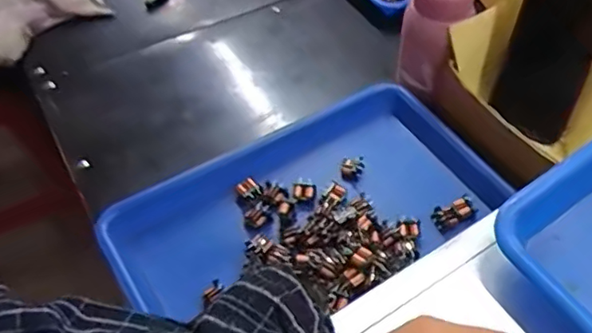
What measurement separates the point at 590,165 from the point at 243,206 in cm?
31.0

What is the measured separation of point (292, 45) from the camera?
70.1 cm

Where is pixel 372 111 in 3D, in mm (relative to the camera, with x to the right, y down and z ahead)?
(82, -58, 598)

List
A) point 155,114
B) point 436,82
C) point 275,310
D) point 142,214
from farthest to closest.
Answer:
1. point 155,114
2. point 436,82
3. point 142,214
4. point 275,310

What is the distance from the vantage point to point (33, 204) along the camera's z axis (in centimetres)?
131.5

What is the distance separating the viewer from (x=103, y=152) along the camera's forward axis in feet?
1.984

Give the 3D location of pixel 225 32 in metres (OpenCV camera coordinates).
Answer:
(-0.084, -0.165, 0.723)

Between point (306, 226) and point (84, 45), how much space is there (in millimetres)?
405

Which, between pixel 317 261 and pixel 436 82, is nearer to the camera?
pixel 317 261

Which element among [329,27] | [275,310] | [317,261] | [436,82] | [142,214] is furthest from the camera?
[329,27]

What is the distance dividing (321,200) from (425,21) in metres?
0.200

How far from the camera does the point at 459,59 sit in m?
0.554

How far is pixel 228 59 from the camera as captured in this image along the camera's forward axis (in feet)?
2.239

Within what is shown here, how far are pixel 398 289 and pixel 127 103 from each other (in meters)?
0.425

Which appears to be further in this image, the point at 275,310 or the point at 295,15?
the point at 295,15

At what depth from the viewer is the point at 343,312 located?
1.055ft

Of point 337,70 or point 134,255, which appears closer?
point 134,255

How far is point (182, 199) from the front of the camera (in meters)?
0.528

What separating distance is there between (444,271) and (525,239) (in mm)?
54

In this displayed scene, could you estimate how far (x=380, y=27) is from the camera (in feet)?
2.314

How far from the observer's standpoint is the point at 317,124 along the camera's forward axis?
0.578 m

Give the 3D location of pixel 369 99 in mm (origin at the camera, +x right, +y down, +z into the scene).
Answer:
(78, -70, 590)

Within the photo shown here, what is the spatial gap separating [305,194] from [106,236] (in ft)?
0.567
